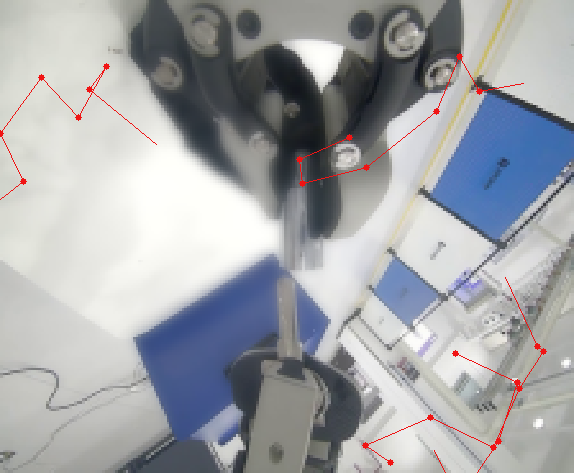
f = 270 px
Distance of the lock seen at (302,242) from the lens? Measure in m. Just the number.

0.11

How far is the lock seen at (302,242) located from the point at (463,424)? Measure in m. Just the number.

6.12

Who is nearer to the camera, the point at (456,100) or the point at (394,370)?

point at (456,100)

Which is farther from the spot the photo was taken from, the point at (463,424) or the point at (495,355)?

point at (495,355)

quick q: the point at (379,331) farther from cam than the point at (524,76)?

yes

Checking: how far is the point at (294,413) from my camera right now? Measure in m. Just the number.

0.10

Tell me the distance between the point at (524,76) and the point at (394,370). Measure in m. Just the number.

5.59

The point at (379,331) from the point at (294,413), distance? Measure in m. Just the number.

6.47

